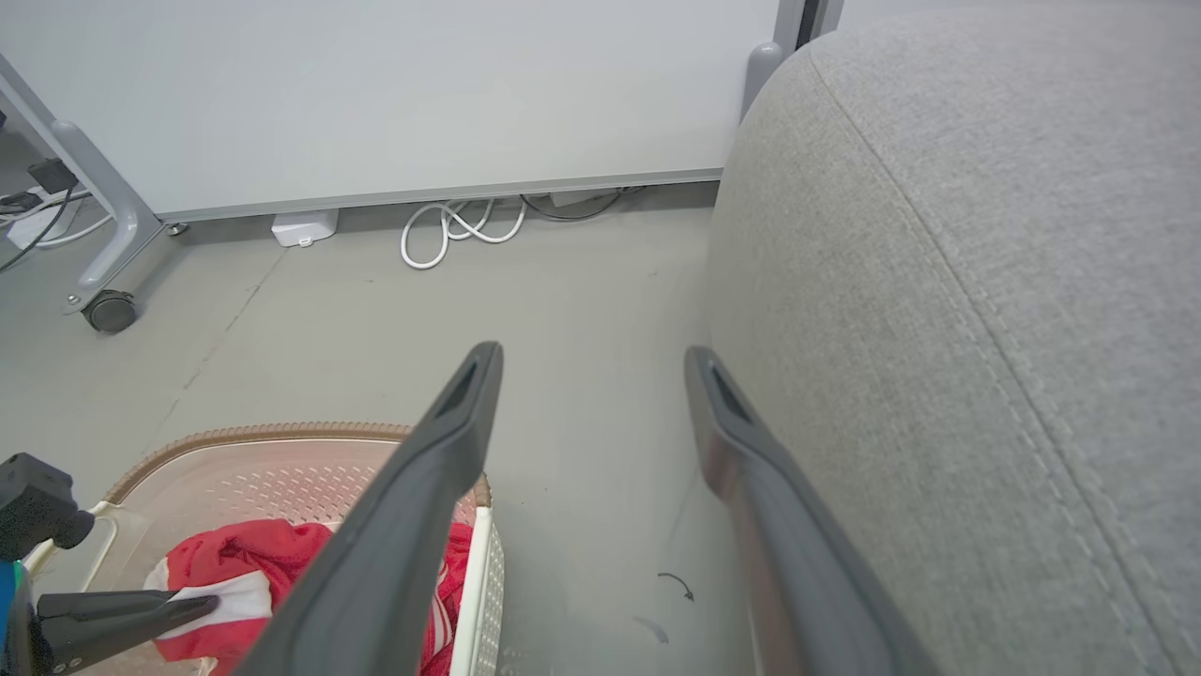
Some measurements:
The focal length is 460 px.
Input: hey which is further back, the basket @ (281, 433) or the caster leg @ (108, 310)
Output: The caster leg is further.
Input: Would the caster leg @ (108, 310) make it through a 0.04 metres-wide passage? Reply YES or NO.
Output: NO
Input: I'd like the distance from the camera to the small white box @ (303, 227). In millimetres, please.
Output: It's roughly 744 millimetres from the lens.
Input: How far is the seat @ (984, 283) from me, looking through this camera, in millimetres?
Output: Around 140 millimetres.
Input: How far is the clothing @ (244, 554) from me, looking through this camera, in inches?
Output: Maybe 11.8 inches.
